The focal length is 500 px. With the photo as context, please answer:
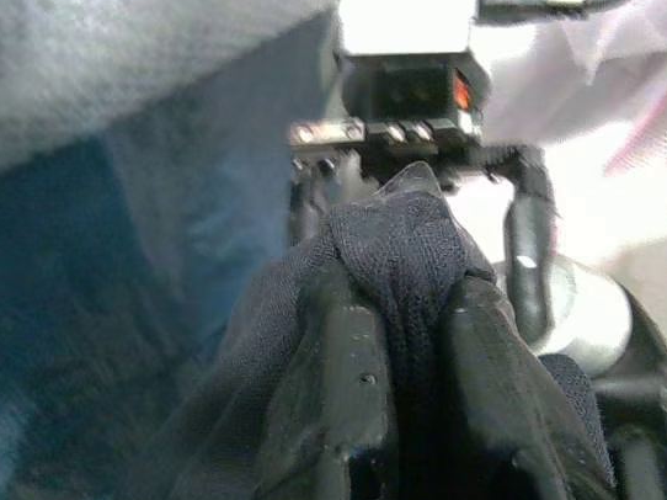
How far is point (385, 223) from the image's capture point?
0.290 ft

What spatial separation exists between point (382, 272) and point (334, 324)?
0.014 metres

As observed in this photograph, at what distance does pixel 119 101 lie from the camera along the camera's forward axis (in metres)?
0.212

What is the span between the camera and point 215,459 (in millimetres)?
93

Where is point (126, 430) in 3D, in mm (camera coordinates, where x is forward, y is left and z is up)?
(362, 146, -127)

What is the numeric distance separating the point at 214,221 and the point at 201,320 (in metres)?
0.080

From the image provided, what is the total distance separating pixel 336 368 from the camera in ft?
0.209

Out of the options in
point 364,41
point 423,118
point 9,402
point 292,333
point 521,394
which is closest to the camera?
point 521,394

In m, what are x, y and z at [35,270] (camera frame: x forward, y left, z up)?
(0.238, 0.139, -0.009)

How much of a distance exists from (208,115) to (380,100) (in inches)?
5.38

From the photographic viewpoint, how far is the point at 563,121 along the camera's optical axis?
0.398 metres

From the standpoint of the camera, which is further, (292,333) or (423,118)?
(423,118)

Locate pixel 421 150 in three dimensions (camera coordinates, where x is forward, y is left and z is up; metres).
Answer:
(0.179, -0.032, 0.036)

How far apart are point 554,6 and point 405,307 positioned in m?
0.138

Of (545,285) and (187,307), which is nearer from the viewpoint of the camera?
(545,285)

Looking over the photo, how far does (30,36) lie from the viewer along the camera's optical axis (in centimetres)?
16.1

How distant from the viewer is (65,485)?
13.50 inches

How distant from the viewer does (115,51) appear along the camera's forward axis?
0.627 ft

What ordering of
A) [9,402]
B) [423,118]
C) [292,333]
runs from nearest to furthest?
[292,333], [423,118], [9,402]

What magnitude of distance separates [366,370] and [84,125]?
189 millimetres

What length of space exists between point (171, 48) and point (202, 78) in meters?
0.035

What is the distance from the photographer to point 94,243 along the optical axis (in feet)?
0.846

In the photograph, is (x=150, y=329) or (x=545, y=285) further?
(x=150, y=329)
